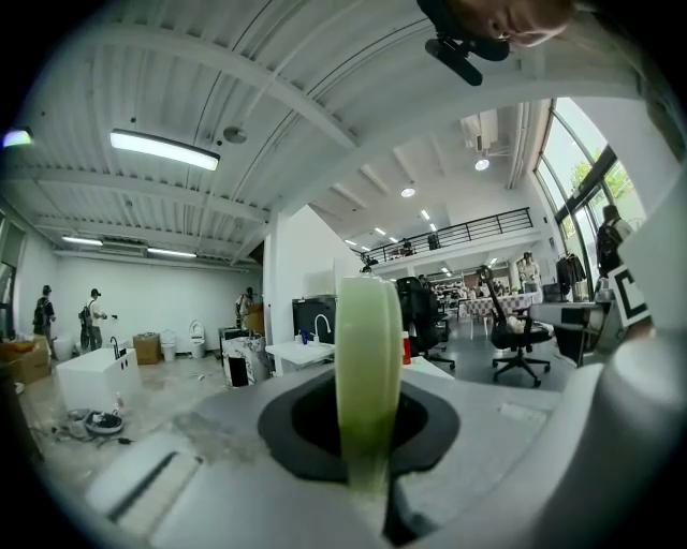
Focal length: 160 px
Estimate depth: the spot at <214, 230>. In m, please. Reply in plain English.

Looking through the camera, the spot at <214, 230> is about 2.747 metres away.

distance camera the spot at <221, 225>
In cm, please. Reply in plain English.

Relative to the camera, the spot at <221, 225> sits at a depth of 266.0 centimetres.

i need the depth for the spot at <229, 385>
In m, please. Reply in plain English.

Measured from the camera, the spot at <229, 385> is 1.674 metres away.

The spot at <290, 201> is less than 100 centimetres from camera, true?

no

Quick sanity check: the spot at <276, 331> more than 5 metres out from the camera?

no

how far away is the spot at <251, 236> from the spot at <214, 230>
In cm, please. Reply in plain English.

Between the spot at <214, 230> and the spot at <251, 236>, the distance is 88.6 centimetres.

